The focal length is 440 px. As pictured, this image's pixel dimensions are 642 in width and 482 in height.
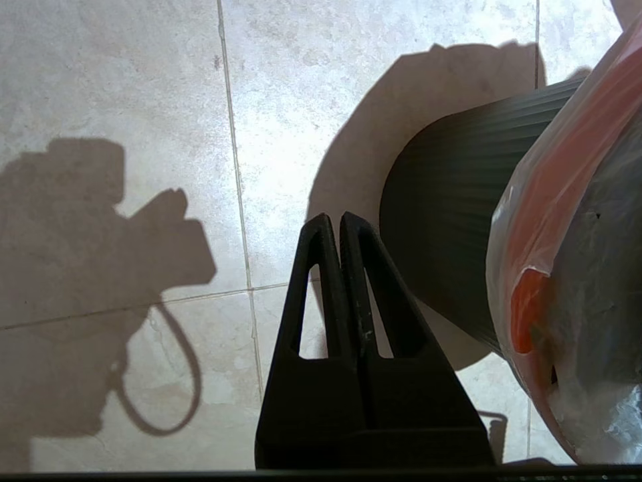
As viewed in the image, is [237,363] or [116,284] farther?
[237,363]

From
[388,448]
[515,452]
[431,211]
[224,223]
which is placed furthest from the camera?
[515,452]

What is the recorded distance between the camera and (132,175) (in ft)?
1.113

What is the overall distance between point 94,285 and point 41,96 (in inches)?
5.86

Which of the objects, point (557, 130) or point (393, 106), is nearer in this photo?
point (557, 130)

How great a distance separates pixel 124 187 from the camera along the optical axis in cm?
33.9

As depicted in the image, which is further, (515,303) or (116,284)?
(116,284)

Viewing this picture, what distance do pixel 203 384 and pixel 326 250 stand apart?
318 mm

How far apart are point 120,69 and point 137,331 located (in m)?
0.210

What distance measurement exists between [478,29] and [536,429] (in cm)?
44.1

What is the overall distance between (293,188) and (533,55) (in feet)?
0.879

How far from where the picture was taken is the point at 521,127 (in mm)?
266

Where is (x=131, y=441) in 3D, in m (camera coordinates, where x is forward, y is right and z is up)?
(0.373, -0.169, -0.178)

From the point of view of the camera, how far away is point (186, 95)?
343 millimetres

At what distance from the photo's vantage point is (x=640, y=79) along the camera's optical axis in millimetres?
170

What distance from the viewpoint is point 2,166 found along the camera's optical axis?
0.308 metres

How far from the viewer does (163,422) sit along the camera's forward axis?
378 mm

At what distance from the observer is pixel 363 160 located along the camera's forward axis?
15.61 inches

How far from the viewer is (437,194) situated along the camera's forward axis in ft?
1.043

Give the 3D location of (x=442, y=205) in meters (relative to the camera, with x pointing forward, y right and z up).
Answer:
(0.308, 0.082, 0.025)

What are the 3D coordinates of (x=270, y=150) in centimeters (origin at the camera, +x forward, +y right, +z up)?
(37.0, -4.5, 7.7)

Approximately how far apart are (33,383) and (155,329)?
106 millimetres

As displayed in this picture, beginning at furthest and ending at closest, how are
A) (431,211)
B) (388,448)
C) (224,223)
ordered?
1. (224,223)
2. (431,211)
3. (388,448)
